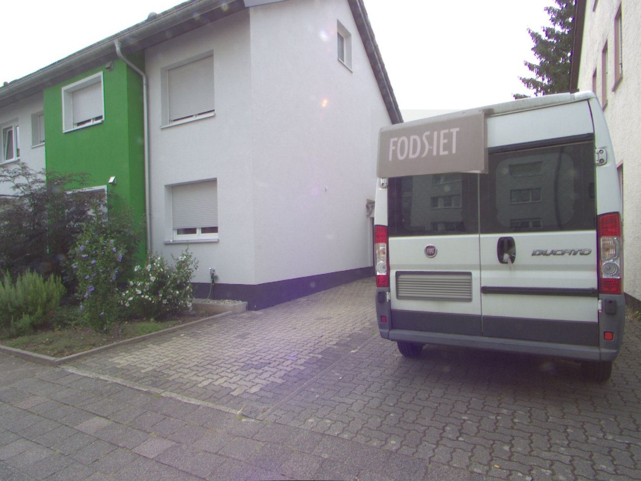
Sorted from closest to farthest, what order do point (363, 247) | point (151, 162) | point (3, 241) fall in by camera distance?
point (3, 241) → point (151, 162) → point (363, 247)

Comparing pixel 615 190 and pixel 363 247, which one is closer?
pixel 615 190

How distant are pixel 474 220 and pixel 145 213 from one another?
8038mm

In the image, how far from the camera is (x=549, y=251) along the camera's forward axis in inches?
132

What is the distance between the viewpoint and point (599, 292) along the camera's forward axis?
310 centimetres

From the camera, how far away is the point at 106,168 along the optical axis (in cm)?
942

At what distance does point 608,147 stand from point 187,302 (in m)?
6.74

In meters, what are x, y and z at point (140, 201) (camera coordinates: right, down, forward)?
(-4.31, -0.90, 9.19)

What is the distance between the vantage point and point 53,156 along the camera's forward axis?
10504mm

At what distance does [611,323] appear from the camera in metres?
3.06

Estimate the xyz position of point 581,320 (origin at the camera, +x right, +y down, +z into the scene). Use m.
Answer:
(2.08, 0.62, 3.25)

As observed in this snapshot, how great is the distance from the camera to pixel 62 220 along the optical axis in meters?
8.24

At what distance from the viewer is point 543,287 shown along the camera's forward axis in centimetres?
336

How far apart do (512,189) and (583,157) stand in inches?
21.3

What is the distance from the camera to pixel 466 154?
12.1 feet

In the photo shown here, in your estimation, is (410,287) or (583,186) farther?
(410,287)

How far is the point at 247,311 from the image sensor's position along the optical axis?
25.8 ft

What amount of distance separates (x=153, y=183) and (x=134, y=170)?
52 centimetres

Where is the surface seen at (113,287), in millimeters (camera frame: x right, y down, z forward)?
(-3354, 731, 6189)

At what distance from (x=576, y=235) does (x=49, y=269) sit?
360 inches

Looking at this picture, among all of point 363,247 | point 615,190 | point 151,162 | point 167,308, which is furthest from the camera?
point 363,247

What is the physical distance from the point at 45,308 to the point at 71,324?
0.50 metres

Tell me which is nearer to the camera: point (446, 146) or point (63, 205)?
point (446, 146)
